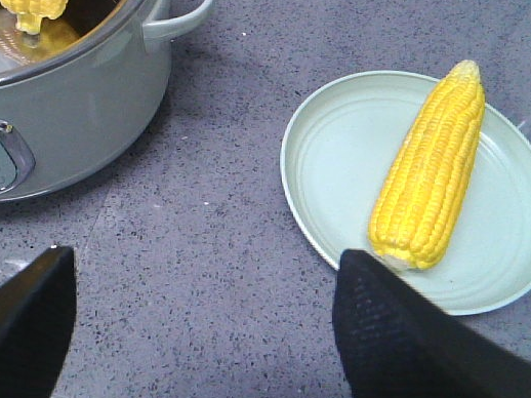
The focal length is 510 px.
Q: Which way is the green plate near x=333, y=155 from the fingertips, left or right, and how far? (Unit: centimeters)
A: 9.8 cm right
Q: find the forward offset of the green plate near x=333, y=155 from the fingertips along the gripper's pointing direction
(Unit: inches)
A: Approximately 10.4 in
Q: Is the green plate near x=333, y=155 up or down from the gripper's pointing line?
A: Down
